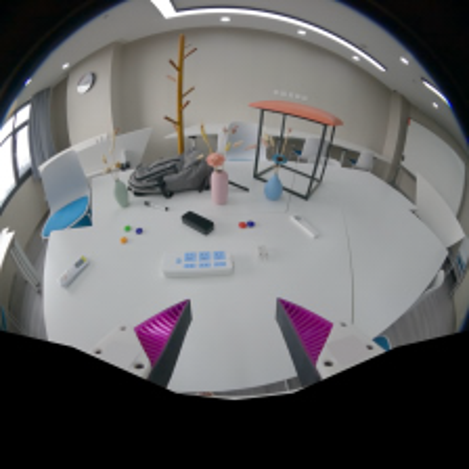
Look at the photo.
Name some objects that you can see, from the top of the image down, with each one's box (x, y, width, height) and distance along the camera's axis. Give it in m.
1. blue and white chair: [218, 121, 48, 40]; 1.660 m
2. gray backpack: [128, 149, 83, 50]; 0.849 m
3. blue and white chair: [350, 151, 25, 21]; 2.444 m
4. pink vase: [211, 170, 17, 35]; 0.737 m
5. blue vase: [264, 172, 19, 29]; 0.841 m
6. green vase: [113, 178, 15, 29]; 0.735 m
7. black eyeglass case: [182, 211, 32, 23]; 0.676 m
8. white power strip: [291, 216, 27, 23]; 0.718 m
9. white power strip: [163, 249, 69, 27]; 0.544 m

